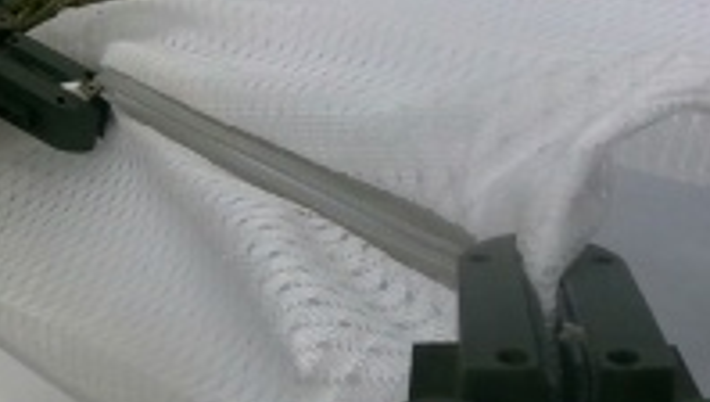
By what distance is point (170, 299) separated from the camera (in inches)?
9.64

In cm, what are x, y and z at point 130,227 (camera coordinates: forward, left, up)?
(27.5, 7.4, -1.0)

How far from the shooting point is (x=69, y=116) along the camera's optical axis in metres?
0.288

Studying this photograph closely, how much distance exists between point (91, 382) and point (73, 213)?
0.255 feet

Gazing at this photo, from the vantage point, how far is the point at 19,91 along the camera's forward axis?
0.289 metres

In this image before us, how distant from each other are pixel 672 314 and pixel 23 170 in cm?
25.0

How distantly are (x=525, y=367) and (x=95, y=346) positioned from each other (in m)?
0.193

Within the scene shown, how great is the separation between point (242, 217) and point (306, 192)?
0.068 ft

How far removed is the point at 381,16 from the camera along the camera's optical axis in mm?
337

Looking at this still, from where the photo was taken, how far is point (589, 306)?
3.44 inches

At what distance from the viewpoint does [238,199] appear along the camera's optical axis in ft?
0.741

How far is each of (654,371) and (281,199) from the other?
15.5 centimetres

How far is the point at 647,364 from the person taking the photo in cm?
7.4

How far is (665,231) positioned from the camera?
0.205 meters

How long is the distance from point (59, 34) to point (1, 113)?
0.047m

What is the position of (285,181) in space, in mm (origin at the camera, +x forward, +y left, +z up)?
(219, 18, 5)

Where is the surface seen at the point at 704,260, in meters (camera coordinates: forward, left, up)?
(0.194, -0.092, -0.015)

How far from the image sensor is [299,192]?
213 mm
